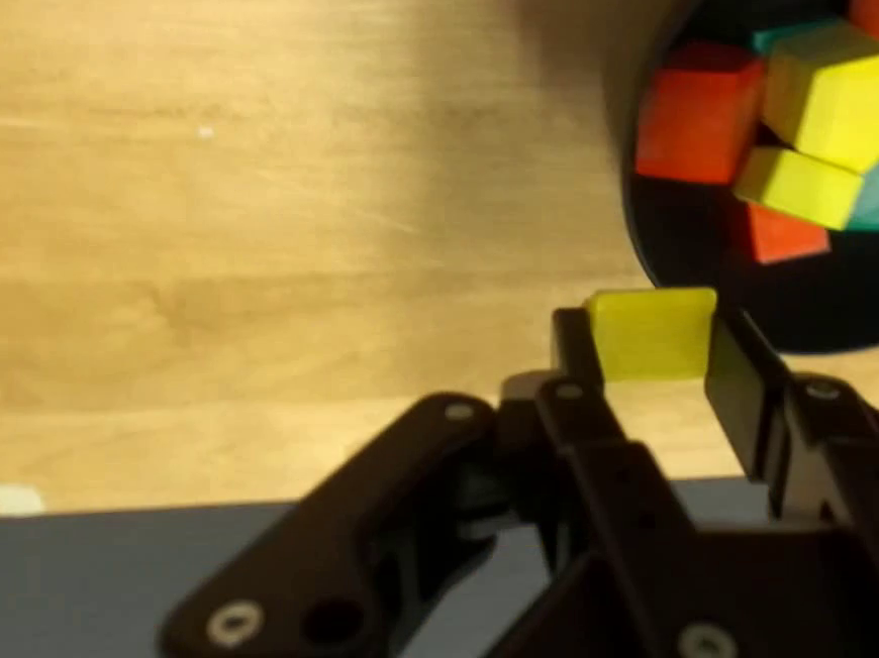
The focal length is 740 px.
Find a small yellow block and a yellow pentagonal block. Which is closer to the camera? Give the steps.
Small yellow block: at (653, 323), depth ≈ 16.0 cm
Yellow pentagonal block: at (842, 104), depth ≈ 22.4 cm
Compare the depths: 16.0 < 22.4
Closer: small yellow block
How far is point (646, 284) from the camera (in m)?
0.341
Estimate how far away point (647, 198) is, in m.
0.270
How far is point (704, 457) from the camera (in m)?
0.412
